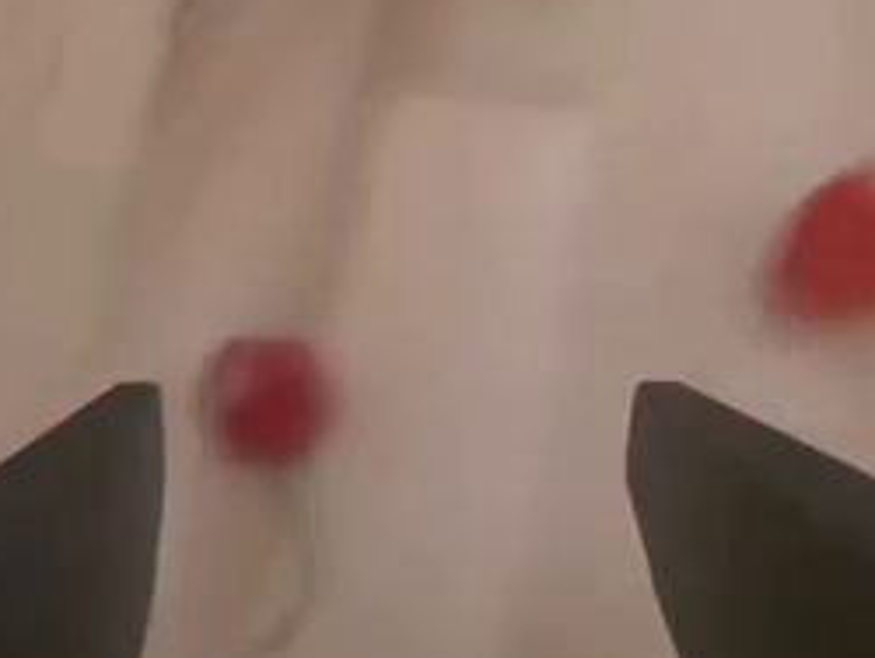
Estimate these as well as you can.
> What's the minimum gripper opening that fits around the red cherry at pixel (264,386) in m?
0.022 metres
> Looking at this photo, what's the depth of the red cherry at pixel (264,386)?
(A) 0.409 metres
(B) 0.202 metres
(B) 0.202 metres
